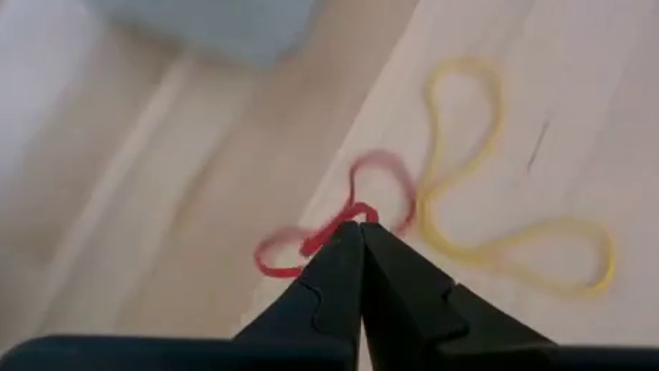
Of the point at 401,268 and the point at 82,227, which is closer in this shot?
the point at 401,268

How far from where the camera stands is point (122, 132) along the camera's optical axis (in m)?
0.21

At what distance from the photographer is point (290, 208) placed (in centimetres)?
19.6

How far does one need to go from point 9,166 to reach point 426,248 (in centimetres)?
19.7

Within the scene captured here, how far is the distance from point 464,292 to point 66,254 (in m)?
0.19

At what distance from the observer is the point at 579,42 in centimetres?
20.2

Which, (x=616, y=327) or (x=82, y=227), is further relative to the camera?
(x=82, y=227)

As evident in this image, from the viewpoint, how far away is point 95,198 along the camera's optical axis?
0.671 feet

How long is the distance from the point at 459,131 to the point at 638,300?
90 mm

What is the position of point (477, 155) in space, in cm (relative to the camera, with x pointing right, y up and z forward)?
(6.1, 1.3, 19.5)

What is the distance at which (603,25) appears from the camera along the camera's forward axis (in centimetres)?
20.3

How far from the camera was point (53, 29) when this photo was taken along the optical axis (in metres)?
0.23

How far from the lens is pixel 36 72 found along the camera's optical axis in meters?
0.23

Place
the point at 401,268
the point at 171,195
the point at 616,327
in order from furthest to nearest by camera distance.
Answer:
the point at 171,195 > the point at 616,327 > the point at 401,268

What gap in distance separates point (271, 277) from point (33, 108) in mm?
148

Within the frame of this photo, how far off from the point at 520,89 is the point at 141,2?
0.541 ft

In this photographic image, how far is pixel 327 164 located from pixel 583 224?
0.337ft

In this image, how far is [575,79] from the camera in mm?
199

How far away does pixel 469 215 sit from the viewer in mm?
189

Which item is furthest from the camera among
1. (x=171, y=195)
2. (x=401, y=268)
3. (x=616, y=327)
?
(x=171, y=195)

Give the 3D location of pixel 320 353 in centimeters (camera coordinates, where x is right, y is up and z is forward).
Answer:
(-0.1, -1.2, 3.5)

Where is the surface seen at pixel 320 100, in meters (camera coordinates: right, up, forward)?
(-0.004, 0.038, 0.206)

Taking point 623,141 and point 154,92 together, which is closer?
point 623,141
